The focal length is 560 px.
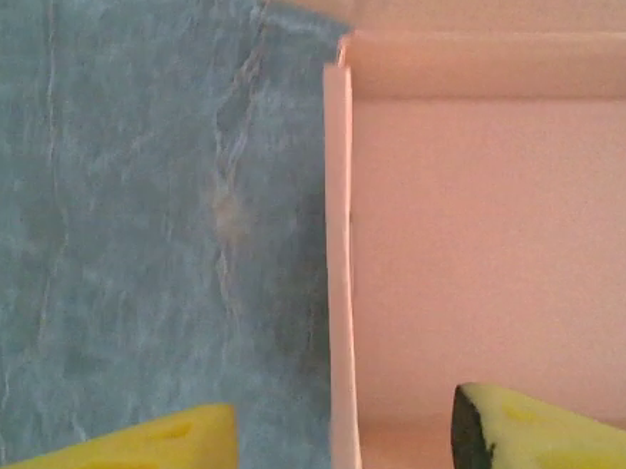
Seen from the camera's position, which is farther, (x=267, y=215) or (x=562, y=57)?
(x=267, y=215)

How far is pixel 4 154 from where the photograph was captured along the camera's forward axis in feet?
0.58

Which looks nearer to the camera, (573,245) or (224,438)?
(224,438)

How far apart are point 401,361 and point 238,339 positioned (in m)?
0.05

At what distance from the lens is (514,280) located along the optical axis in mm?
167

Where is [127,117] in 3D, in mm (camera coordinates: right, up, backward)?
(-57, 36, -173)

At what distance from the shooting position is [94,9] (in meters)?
0.17

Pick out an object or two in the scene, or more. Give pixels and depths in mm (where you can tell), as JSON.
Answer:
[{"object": "box", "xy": [556, 248], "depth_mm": 166}, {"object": "thin side wall", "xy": [340, 277]}]

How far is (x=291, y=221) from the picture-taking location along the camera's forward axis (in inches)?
6.76

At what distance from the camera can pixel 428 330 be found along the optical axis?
0.556 feet

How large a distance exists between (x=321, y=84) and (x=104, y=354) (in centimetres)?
10.6

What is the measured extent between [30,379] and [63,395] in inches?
0.45

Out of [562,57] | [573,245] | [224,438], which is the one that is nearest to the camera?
[224,438]

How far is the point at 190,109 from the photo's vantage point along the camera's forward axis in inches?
6.76

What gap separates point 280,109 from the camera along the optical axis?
6.70 inches

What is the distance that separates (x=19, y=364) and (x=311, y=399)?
0.300 ft

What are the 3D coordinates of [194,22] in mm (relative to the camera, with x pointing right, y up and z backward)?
(-36, 65, -170)

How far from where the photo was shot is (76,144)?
0.17 meters
